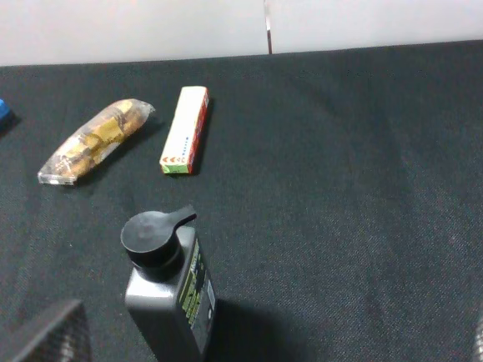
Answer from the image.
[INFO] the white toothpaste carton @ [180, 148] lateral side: left
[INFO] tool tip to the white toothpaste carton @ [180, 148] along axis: 416 mm
